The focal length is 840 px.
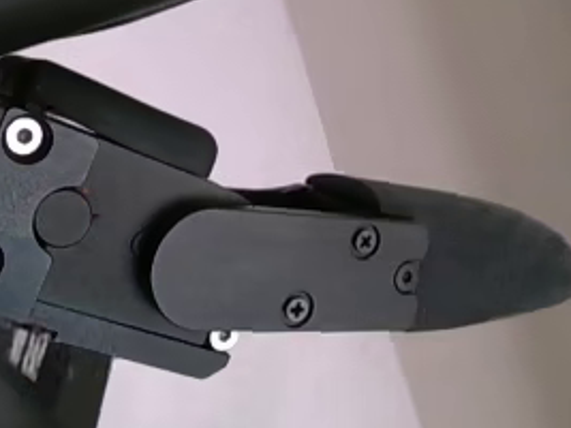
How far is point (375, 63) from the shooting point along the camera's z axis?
0.59 metres

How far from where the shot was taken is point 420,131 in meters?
0.60

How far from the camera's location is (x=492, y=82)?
559 mm

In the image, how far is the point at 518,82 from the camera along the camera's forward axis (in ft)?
1.81

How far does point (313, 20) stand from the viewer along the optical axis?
0.59 metres

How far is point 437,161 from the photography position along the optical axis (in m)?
0.60

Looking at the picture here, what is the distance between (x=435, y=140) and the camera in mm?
595
